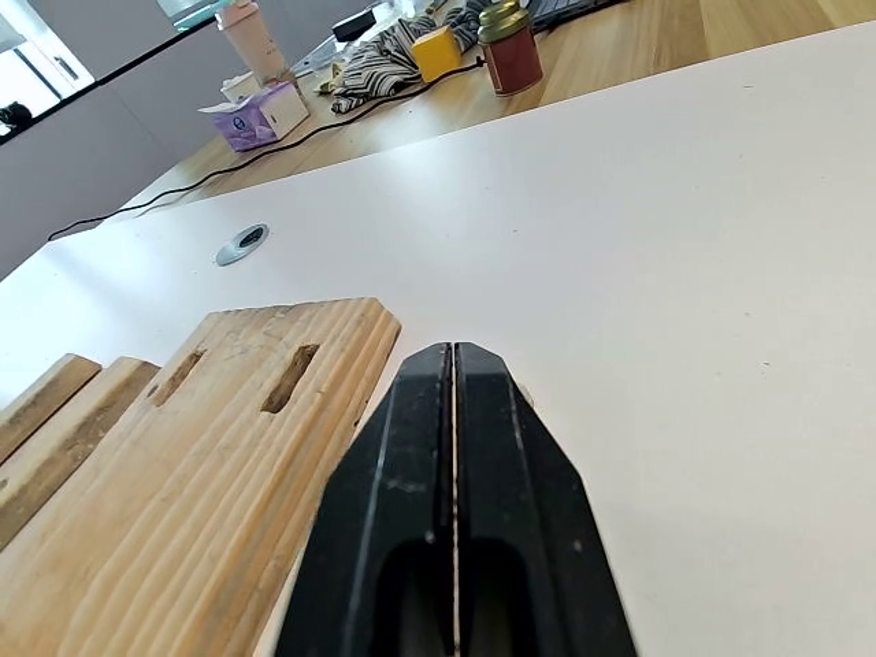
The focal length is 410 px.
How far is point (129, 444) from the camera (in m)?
0.211
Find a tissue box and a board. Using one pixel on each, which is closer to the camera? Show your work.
Tissue box: at (256, 122), depth ≈ 68.8 cm
Board: at (162, 550), depth ≈ 15.5 cm
Depths: 15.5 < 68.8
Closer: board
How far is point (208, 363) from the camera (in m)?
0.232
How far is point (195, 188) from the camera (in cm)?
72.6
